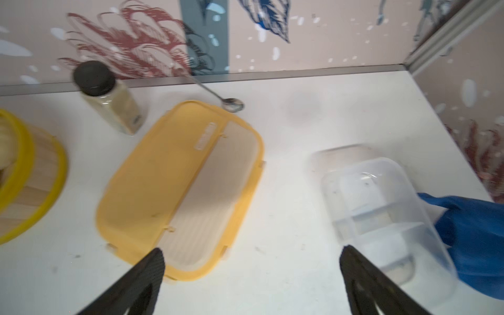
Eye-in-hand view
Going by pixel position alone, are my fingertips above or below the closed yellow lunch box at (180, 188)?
below
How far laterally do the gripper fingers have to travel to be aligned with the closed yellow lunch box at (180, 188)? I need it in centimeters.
8.2 centimetres to the left
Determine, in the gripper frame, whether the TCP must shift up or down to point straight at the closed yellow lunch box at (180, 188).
down
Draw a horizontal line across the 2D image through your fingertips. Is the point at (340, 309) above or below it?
below
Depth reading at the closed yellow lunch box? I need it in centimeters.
20.4 centimetres
